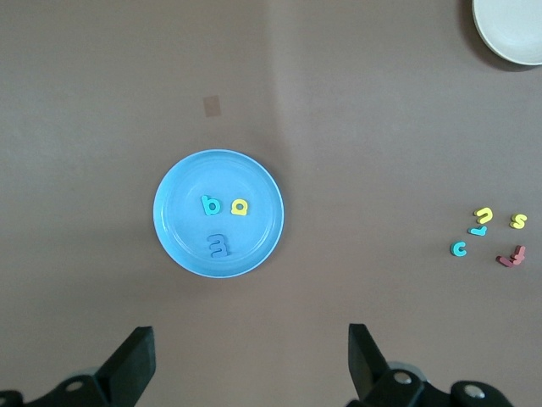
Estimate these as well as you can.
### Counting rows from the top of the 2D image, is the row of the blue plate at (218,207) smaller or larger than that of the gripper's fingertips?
smaller

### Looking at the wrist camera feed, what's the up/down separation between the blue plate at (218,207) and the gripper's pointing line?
up by 3.1 centimeters

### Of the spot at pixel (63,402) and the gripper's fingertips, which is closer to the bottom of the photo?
the spot at pixel (63,402)

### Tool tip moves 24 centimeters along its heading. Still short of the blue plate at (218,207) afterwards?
yes

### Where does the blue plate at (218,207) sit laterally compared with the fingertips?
left by 7.6 centimeters

